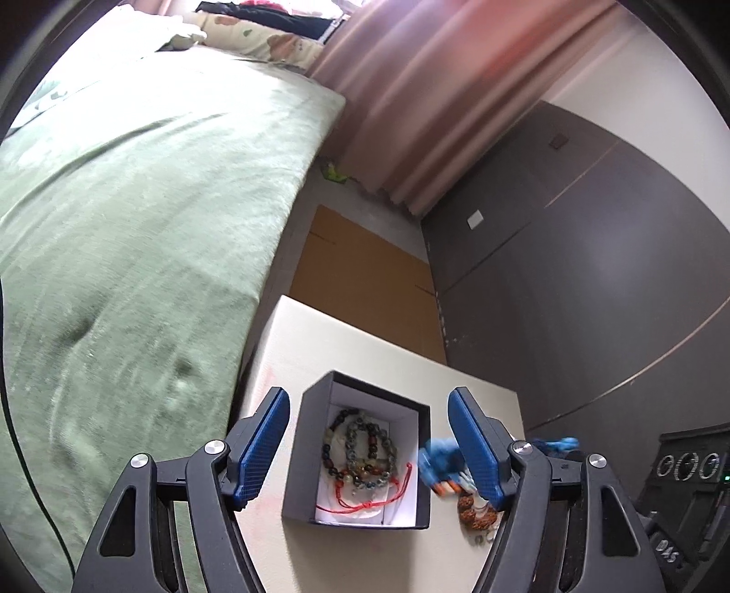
1. The black box at (292, 470) and the bed cover at (137, 205): distance?
It's about 32.1 centimeters.
2. how far point (362, 335) from the curtain at (411, 100)
approx 131.2 centimeters
3. Estimate the real-world distance between point (196, 350) and point (238, 389).
Close to 6.0 centimeters.
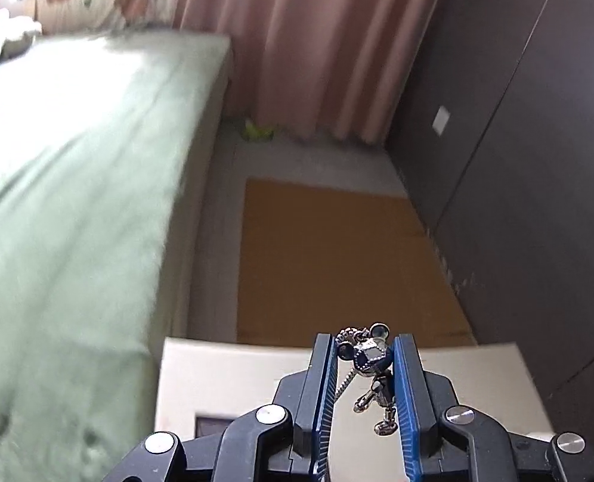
4. The white table at (241, 360) and point (459, 279): distance?
It's about 91.1 centimeters.
5. how far point (230, 207) from point (272, 362)
approx 91.6 centimeters
6. Estimate the real-world distance between point (164, 307) and point (414, 27).
Close to 141.6 centimeters.
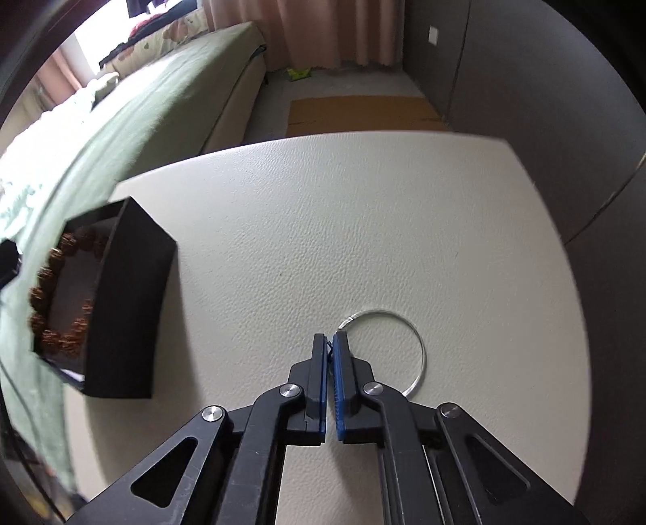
7. The black box at (129, 306) and the white table at (363, 225): distance?
It's about 14.7 centimeters.
8. how far point (257, 373) from point (274, 285)
approx 5.0 centimeters
9. Estimate the real-world distance between point (202, 286) and point (340, 170).
Close to 12.4 centimeters.
